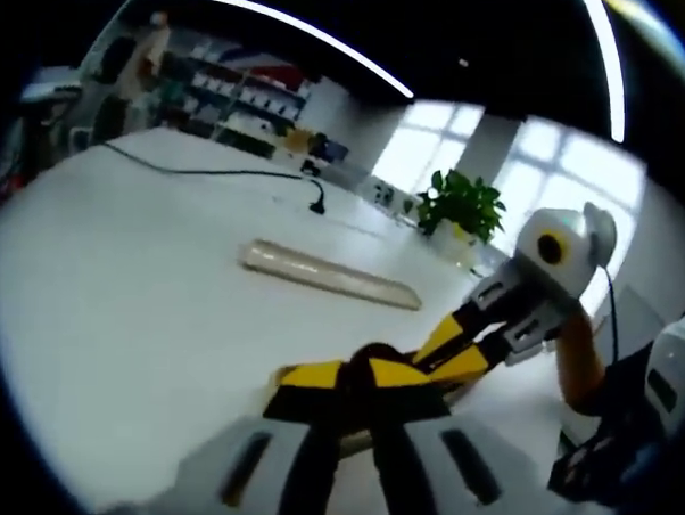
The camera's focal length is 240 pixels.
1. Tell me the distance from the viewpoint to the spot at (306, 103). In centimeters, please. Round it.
About 400 centimeters.
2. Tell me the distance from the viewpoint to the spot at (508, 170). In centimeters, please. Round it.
About 213 centimeters.
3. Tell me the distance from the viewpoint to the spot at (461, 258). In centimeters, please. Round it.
About 84 centimeters.
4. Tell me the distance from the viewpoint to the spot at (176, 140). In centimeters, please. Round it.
About 48 centimeters.
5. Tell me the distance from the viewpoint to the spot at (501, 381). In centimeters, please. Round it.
About 20 centimeters.
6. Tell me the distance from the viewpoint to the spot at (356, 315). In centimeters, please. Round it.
About 21 centimeters.
